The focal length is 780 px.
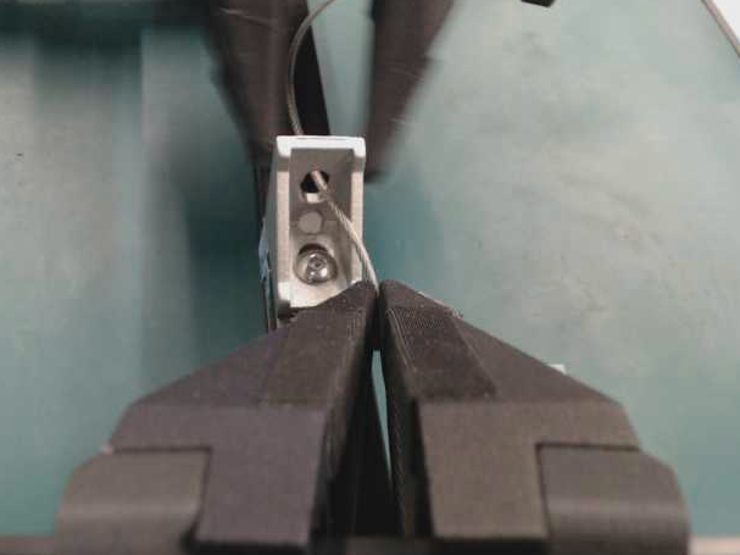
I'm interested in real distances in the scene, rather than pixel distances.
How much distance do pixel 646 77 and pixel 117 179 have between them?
20.6 cm

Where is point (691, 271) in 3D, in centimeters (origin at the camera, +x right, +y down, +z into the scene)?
(10.2, -0.2, 24.7)

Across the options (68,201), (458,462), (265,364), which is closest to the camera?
(458,462)

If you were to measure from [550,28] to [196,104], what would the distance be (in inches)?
5.93

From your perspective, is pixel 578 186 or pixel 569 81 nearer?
pixel 578 186

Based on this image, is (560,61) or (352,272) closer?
(352,272)

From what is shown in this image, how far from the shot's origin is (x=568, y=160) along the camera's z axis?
26.9 centimetres

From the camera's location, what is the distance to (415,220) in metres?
0.240

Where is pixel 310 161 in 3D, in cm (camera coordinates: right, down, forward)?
(-1.3, -2.5, 16.4)

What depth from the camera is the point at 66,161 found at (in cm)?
22.7

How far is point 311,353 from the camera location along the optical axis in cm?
9.1

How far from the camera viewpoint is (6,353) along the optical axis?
0.188m

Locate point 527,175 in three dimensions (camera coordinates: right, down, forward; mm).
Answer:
(53, -34, 261)

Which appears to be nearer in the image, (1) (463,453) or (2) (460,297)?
(1) (463,453)

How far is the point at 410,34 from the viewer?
167 millimetres

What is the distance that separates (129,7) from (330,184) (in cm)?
14.9

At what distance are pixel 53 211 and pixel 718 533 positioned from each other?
18.6 centimetres

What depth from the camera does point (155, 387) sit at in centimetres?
14.0

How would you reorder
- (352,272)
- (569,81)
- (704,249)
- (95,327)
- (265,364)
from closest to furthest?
(265,364), (352,272), (95,327), (704,249), (569,81)

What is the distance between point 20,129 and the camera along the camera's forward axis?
0.231 m

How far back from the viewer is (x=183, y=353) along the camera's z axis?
144 mm

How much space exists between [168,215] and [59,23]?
0.094 meters

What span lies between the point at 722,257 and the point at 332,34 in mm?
157
